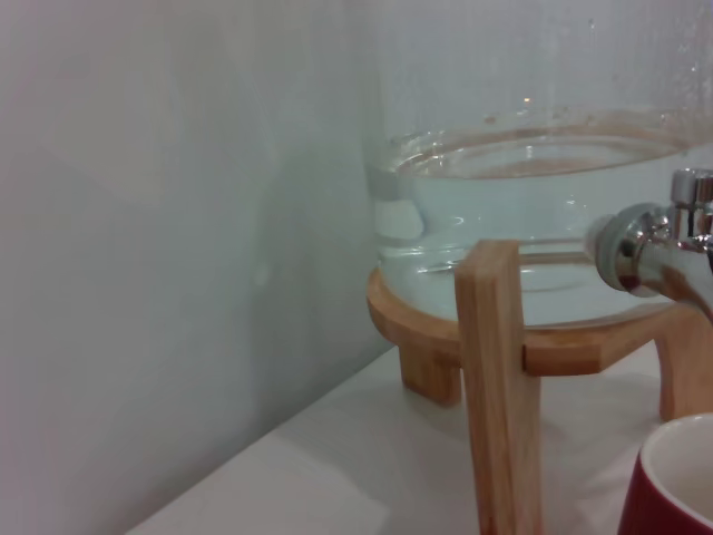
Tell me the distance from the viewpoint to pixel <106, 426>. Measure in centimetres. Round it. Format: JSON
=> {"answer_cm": 33}
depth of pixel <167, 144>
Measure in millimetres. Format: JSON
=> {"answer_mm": 330}
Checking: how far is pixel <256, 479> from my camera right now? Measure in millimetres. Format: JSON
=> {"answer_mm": 360}
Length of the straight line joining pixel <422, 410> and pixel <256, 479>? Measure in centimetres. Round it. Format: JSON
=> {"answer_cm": 10}
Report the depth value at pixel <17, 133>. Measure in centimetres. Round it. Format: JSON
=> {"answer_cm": 28}
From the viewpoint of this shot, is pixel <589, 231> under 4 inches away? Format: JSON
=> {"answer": false}
